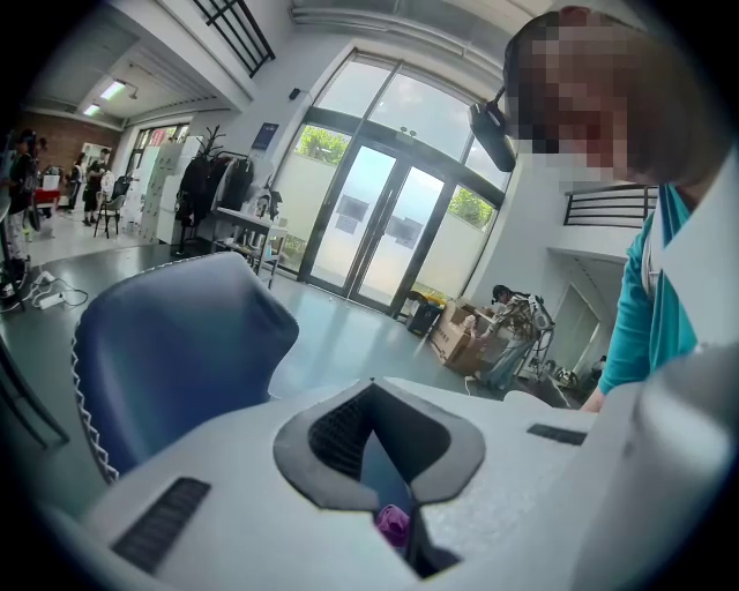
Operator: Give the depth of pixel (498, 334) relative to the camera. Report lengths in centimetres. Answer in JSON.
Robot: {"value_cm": 245.4}
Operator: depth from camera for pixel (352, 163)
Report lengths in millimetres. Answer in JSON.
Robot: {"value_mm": 2330}
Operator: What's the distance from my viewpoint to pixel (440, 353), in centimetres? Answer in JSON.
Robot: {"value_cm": 220.6}
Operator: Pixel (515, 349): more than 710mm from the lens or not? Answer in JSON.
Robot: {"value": true}
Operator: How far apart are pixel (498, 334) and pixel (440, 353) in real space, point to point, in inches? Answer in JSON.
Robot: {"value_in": 46.1}
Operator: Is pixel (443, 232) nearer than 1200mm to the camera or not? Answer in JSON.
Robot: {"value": false}
